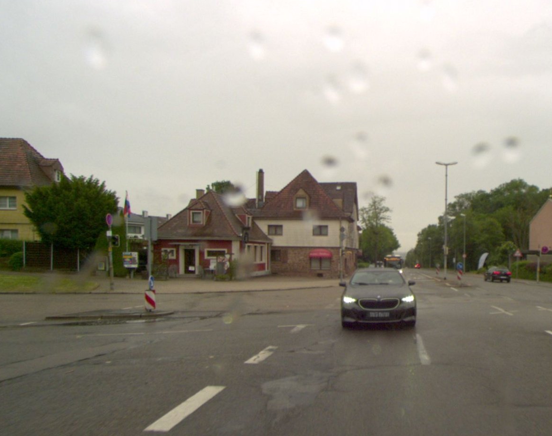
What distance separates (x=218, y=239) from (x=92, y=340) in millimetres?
25685

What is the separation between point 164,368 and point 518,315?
960 centimetres

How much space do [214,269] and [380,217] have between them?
37324 millimetres

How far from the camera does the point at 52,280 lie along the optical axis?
26.9m

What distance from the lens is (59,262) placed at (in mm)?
33192

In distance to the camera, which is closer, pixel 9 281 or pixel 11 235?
pixel 9 281

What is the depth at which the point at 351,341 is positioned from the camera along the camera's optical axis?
9078 millimetres

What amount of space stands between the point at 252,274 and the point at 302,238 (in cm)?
772

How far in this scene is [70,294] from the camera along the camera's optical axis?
76.0 ft

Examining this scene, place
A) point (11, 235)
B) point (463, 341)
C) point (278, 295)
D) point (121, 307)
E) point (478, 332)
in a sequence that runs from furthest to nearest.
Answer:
point (11, 235) > point (278, 295) > point (121, 307) > point (478, 332) > point (463, 341)

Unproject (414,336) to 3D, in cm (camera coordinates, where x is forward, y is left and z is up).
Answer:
(894, -311, -262)

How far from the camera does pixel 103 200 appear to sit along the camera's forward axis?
32.7 metres

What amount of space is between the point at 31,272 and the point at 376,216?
4167 centimetres

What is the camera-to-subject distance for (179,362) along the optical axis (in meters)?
7.91

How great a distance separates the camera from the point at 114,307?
17825 millimetres

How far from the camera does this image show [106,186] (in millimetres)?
34055

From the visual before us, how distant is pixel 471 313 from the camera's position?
1217 centimetres

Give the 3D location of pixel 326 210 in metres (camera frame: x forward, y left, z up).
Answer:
(44.31, -5.53, 0.76)

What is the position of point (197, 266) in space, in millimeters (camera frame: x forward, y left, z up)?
(36625, 5799, -4047)

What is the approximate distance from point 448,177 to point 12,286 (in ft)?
101

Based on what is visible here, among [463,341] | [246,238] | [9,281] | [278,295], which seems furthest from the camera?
[246,238]

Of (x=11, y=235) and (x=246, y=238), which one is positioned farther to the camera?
(x=11, y=235)

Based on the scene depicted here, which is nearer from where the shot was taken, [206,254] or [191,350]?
[191,350]
